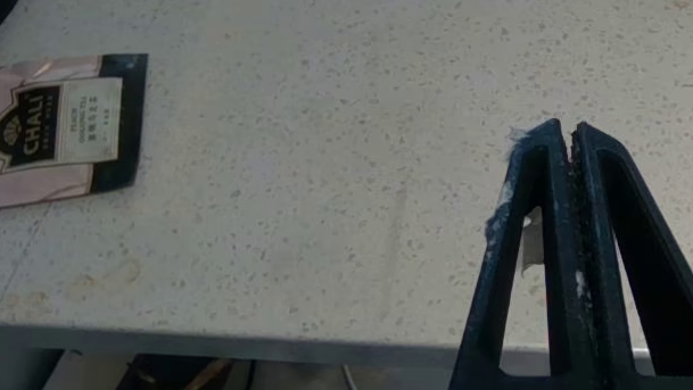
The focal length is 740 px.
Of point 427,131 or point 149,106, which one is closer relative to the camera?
point 427,131

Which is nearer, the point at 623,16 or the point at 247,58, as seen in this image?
the point at 623,16

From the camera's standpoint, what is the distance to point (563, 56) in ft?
1.308

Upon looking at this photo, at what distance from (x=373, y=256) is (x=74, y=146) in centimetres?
17.2

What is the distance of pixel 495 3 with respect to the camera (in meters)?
0.427

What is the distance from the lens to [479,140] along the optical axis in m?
0.382

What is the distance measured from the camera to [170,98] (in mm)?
433

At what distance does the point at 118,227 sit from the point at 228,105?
0.085 meters

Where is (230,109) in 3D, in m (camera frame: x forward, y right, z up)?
(0.422, -0.061, 0.047)

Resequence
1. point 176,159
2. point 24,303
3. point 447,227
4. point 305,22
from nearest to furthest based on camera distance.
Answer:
1. point 447,227
2. point 24,303
3. point 176,159
4. point 305,22

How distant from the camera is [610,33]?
0.401 metres

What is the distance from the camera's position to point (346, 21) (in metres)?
0.440

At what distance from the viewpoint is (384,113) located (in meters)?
0.403

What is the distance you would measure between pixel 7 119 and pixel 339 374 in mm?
874

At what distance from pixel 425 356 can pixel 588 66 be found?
0.181 metres

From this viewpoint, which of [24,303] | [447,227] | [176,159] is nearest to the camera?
[447,227]

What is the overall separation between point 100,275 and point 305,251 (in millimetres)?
98

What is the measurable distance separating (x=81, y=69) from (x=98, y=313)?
146 mm

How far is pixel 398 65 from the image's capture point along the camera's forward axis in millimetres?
417

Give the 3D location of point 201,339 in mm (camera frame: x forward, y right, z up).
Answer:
(364, -65, -67)

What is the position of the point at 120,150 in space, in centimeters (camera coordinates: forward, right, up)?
(41.8, -11.5, 2.4)

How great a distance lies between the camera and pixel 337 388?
1.221m
